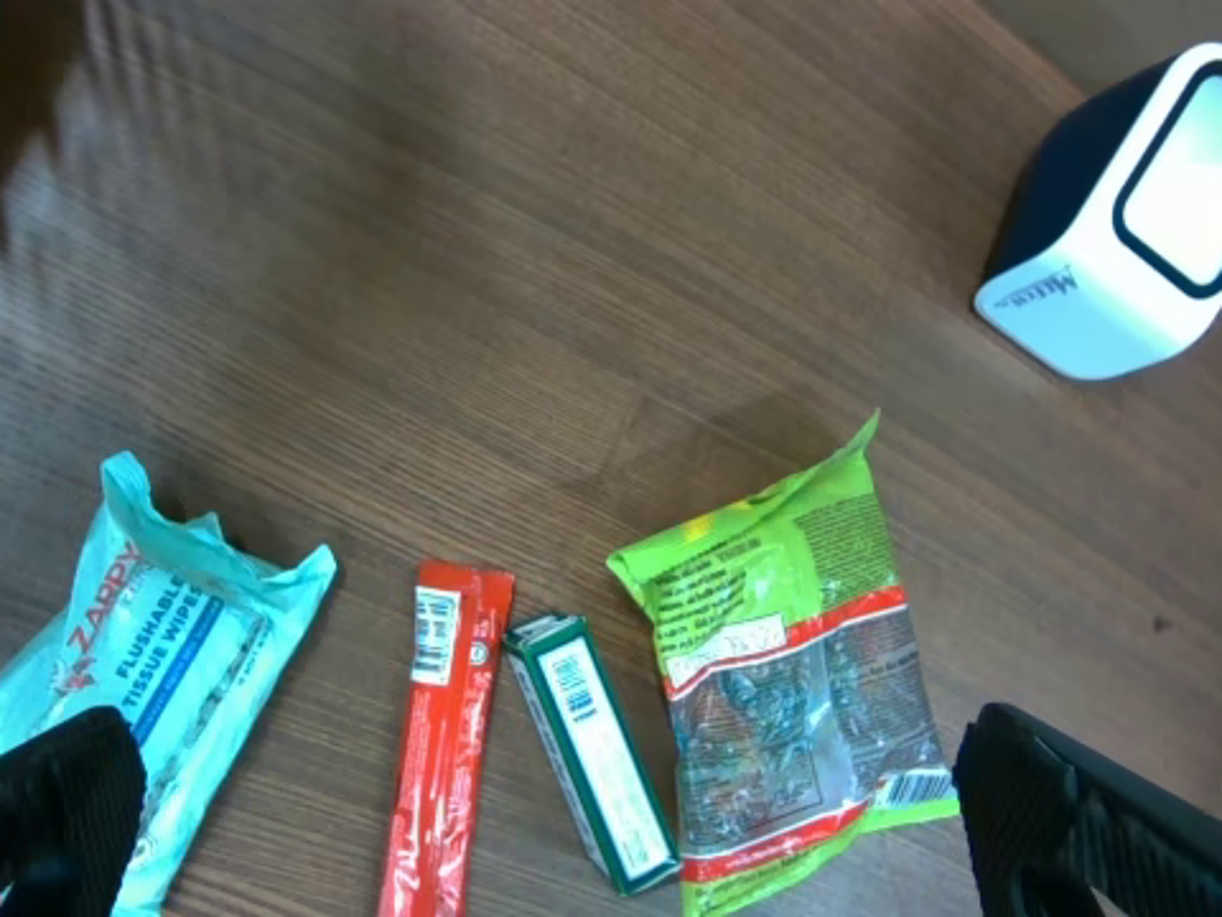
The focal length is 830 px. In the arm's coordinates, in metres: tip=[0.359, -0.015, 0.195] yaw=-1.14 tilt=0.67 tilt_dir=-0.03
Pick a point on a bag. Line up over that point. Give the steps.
Bag: at (171, 640)
Where the gripper would land: (355, 628)
Gap right in the image ≈ -0.056 m
Gap up in the image ≈ -0.001 m
Image right, in the arm's axes = (cos(yaw), sin(yaw)) = (cos(-1.14), sin(-1.14)) = (0.418, -0.909)
Image up, in the arm's axes = (-sin(yaw), cos(yaw)) = (0.909, 0.418)
Move = gap right * image right + gap up * image up = -0.056 * (0.418, -0.909) + (-0.001) * (0.909, 0.418) = (-0.024, 0.050) m
Goal = tip + move = (0.359, -0.015) + (-0.024, 0.050) = (0.335, 0.035) m
Length of the move = sqrt((-0.024)^2 + 0.050^2) = 0.055 m
Lined up already (within 0.02 m)? 0.055 >= 0.02, so no
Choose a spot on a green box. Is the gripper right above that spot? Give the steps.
Green box: at (561, 673)
Where the gripper would land: (355, 628)
Gap right in the image ≈ 0.064 m
Gap up in the image ≈ -0.013 m
Image right, in the arm's axes = (cos(yaw), sin(yaw)) = (cos(-1.14), sin(-1.14)) = (0.418, -0.909)
Image up, in the arm's axes = (-sin(yaw), cos(yaw)) = (0.909, 0.418)
Move = gap right * image right + gap up * image up = 0.064 * (0.418, -0.909) + (-0.013) * (0.909, 0.418) = (0.015, -0.064) m
Goal = tip + move = (0.359, -0.015) + (0.015, -0.064) = (0.374, -0.079) m
Length of the move = sqrt(0.015^2 + (-0.064)^2) = 0.066 m
Lined up (within 0.02 m)? 0.066 >= 0.02, so no
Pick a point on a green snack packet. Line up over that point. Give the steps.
Green snack packet: at (765, 587)
Where the gripper would land: (355, 628)
Gap right in the image ≈ 0.143 m
Gap up in the image ≈ 0.016 m
Image right, in the arm's axes = (cos(yaw), sin(yaw)) = (cos(-1.14), sin(-1.14)) = (0.418, -0.909)
Image up, in the arm's axes = (-sin(yaw), cos(yaw)) = (0.909, 0.418)
Move = gap right * image right + gap up * image up = 0.143 * (0.418, -0.909) + 0.016 * (0.909, 0.418) = (0.074, -0.123) m
Goal = tip + move = (0.359, -0.015) + (0.074, -0.123) = (0.433, -0.138) m
Length of the move = sqrt(0.074^2 + (-0.123)^2) = 0.144 m
Lined up already (within 0.02 m)? 0.144 >= 0.02, so no
